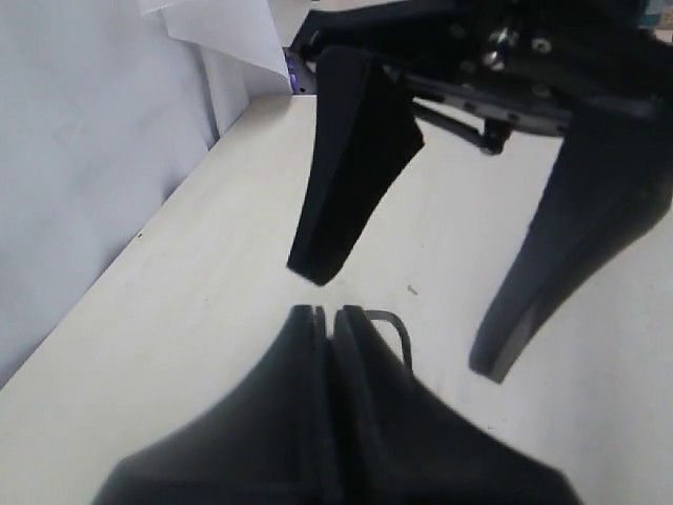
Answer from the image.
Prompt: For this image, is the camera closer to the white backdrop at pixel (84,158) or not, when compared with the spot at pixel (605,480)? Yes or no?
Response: No

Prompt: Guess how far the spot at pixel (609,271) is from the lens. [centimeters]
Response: 56.2

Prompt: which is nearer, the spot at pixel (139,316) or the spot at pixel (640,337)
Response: spot at pixel (640,337)

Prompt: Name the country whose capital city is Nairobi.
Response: Kenya

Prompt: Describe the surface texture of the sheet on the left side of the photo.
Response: It looks slightly wrinkled and has no printed pattern.

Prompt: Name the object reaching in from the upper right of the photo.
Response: a black robotic gripper

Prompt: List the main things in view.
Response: black grippers, pale table, whitish sheet, thin dark bent object

